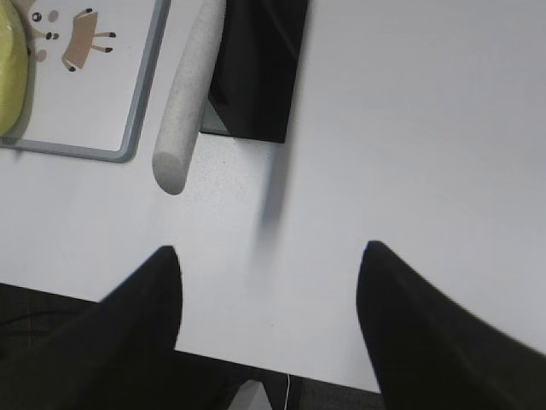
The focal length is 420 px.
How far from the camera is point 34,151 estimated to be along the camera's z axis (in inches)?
15.22

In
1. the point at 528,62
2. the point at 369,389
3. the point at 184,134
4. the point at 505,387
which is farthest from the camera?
the point at 528,62

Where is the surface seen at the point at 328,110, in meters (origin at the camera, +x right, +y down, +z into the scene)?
(0.047, -0.069, 0.367)

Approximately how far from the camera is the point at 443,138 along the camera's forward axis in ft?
1.152

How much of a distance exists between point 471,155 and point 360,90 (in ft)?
0.351

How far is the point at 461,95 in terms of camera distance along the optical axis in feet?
1.169

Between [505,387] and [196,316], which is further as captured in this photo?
[196,316]

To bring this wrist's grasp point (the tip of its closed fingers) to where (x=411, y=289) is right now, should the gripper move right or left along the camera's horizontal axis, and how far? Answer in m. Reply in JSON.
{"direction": "right", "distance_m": 0.031}

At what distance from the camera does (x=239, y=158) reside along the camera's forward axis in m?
0.367

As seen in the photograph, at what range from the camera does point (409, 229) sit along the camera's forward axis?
0.340m

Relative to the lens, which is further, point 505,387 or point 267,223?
point 267,223

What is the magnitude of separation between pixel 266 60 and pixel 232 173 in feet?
0.333

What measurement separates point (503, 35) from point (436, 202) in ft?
0.519

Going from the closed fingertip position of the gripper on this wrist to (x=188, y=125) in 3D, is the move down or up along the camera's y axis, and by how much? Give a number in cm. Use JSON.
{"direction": "up", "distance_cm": 5.9}

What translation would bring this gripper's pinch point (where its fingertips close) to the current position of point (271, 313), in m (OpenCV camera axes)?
(-0.001, 0.075, 0.219)

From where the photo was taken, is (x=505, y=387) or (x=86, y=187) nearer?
(x=505, y=387)

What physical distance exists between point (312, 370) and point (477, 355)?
286mm

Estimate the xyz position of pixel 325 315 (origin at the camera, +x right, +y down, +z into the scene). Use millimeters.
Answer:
(40, 101, 335)

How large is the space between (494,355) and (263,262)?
286mm

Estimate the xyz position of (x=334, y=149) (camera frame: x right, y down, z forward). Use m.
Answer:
(0.052, -0.035, 0.360)

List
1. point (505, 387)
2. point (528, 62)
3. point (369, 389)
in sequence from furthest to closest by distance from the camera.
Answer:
1. point (528, 62)
2. point (369, 389)
3. point (505, 387)

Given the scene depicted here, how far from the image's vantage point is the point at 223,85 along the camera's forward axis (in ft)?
0.891

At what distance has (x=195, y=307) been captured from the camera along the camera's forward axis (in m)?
0.347

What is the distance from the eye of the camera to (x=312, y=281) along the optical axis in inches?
13.42

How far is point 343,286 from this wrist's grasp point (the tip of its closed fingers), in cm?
23.0

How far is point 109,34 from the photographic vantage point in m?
0.397

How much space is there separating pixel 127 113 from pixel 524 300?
0.362 m
